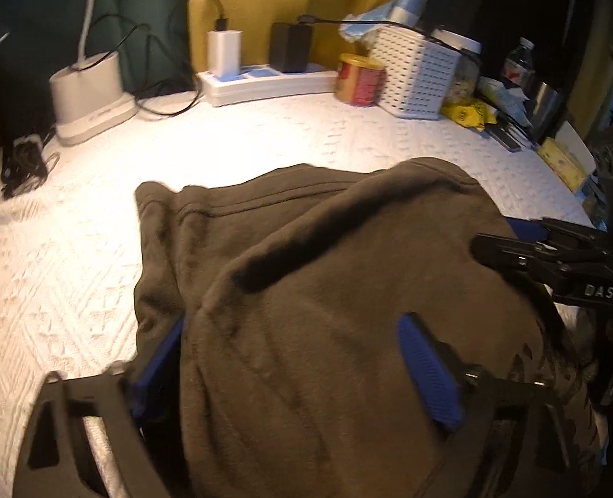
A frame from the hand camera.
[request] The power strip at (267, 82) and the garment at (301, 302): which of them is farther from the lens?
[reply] power strip
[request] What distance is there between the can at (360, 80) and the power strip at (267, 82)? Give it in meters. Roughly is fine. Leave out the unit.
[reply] 0.11
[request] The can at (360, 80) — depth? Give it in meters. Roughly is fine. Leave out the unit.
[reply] 0.27
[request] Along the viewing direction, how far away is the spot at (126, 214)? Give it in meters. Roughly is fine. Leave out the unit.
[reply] 0.14
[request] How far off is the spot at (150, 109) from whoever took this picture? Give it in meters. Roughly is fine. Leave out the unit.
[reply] 0.21
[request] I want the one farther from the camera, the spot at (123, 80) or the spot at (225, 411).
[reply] spot at (123, 80)
